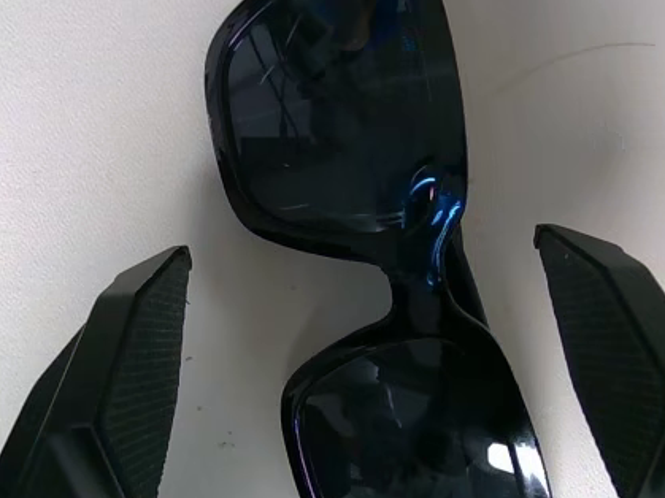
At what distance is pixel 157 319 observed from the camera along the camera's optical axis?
0.104 m

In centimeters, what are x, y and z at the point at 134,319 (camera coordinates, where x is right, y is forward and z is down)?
(-3.0, 9.5, 1.1)

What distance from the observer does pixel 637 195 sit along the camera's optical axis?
0.500ft

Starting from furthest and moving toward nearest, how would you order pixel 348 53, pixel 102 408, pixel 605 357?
pixel 348 53 > pixel 605 357 > pixel 102 408

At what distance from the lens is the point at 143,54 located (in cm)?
14.7

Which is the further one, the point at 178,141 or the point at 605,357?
the point at 178,141

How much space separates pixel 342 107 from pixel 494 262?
0.175 feet

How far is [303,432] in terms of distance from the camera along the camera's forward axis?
0.141 meters

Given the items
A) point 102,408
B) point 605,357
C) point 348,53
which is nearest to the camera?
point 102,408

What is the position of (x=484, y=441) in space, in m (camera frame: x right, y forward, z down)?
(0.033, 0.136, 0.042)

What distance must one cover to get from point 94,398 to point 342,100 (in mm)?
85

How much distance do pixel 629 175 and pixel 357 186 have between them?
68mm

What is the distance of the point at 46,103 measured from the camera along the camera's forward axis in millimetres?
147

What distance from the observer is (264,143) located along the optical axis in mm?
141

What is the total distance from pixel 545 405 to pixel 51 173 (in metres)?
0.134

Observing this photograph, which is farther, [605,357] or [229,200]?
[229,200]

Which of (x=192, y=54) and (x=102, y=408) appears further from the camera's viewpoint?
(x=192, y=54)

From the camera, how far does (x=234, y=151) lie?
14.3 centimetres

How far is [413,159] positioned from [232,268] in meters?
0.051

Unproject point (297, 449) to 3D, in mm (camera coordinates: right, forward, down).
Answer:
(-8, 142, 45)

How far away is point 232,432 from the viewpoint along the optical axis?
0.508ft

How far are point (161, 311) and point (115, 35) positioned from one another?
77 mm

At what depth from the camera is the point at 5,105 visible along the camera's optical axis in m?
0.147
